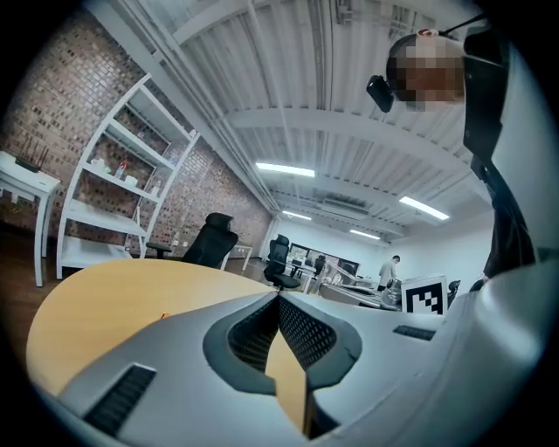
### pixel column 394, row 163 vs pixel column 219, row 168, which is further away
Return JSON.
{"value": "pixel column 219, row 168"}

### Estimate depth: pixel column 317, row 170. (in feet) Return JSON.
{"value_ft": 9.5}

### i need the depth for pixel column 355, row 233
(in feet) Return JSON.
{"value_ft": 15.3}

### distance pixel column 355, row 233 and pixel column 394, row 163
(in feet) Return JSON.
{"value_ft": 11.2}

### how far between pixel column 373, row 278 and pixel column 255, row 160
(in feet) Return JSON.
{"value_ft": 19.5}

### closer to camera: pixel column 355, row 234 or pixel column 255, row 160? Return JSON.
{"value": "pixel column 255, row 160"}

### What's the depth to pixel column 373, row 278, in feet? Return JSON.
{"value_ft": 14.3}

